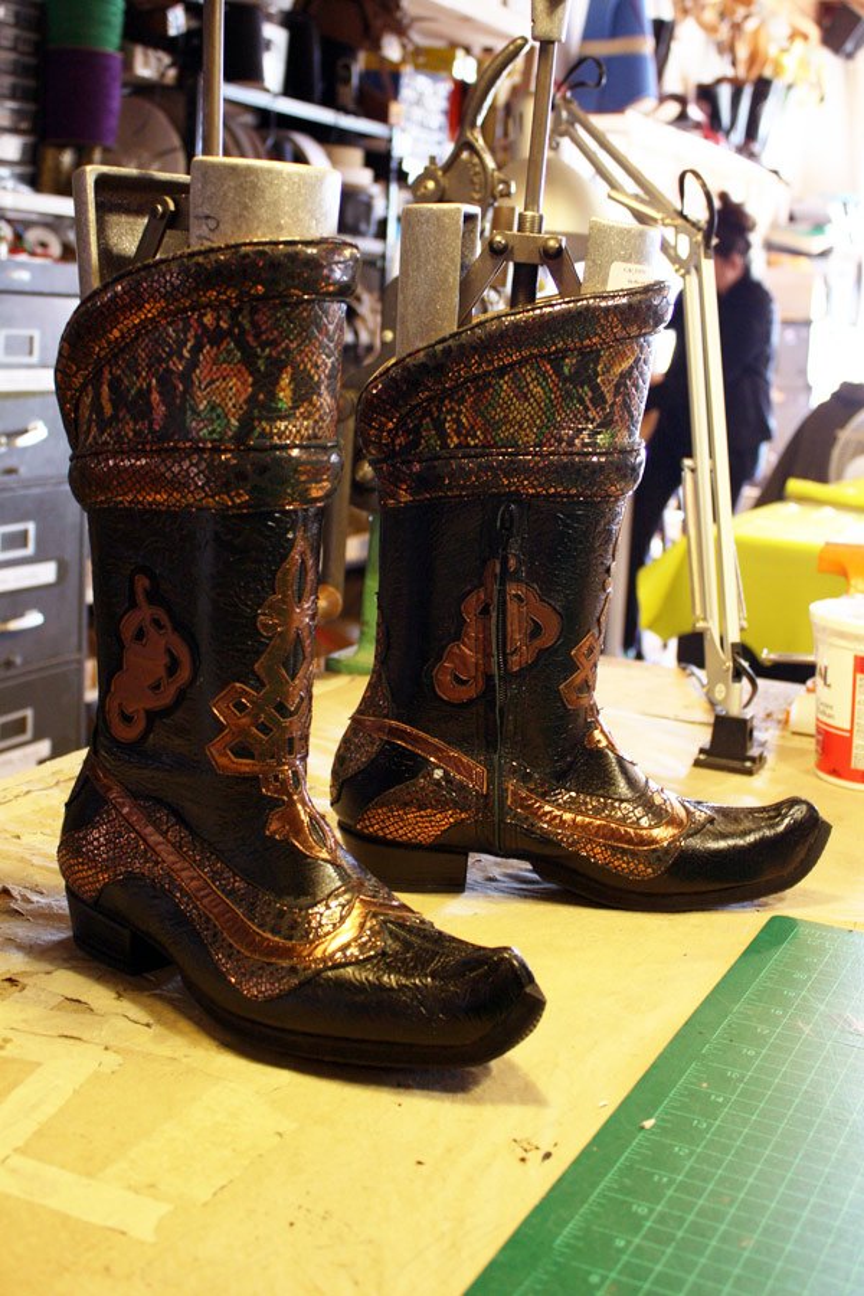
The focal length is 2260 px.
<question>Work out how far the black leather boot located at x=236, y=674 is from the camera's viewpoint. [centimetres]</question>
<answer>~115 cm</answer>
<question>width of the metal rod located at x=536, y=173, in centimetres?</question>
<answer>~1 cm</answer>
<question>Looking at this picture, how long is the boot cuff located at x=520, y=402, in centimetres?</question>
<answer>~17 cm</answer>
